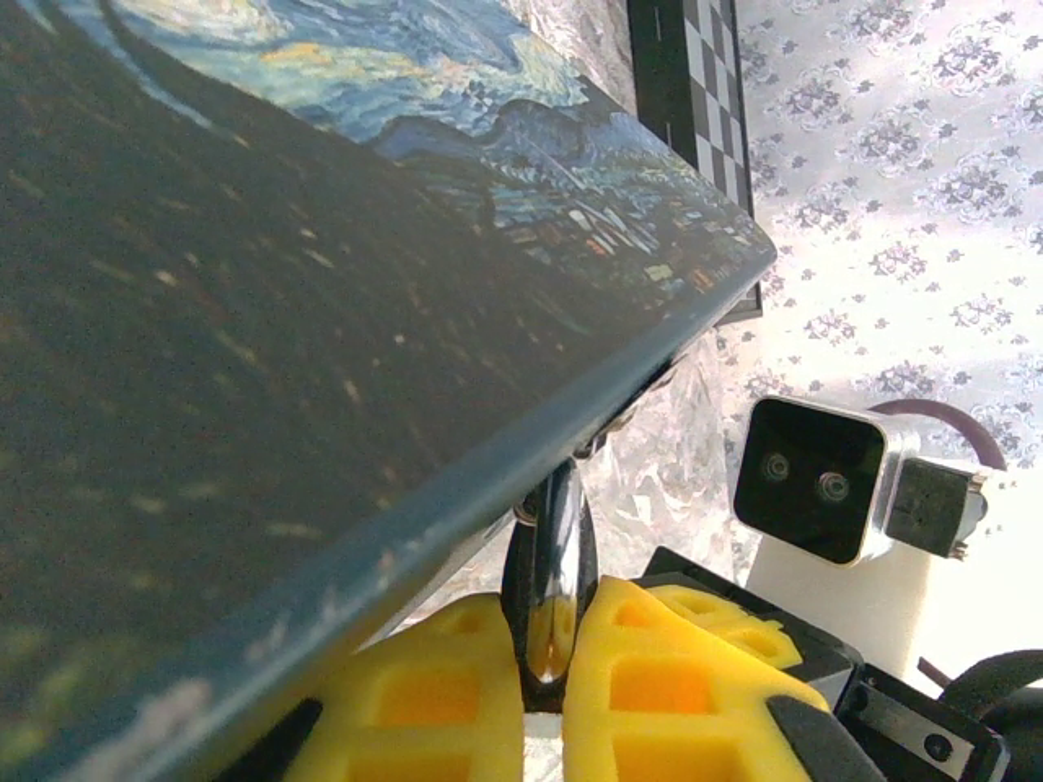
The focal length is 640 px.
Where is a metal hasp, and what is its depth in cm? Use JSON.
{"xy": [551, 554], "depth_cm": 7.5}
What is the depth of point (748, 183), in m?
0.600
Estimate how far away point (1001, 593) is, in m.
0.609
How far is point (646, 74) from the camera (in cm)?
45.9
